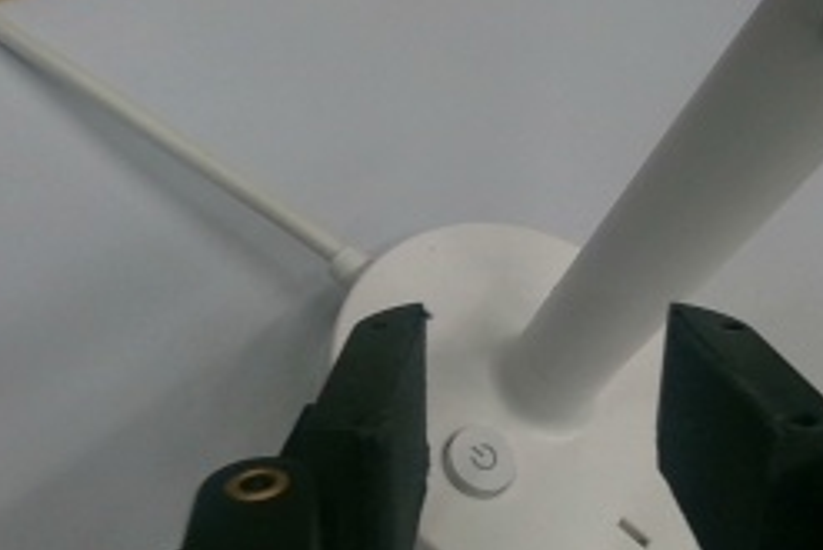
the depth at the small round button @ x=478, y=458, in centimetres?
The depth is 15.5 centimetres.
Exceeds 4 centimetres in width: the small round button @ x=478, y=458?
no
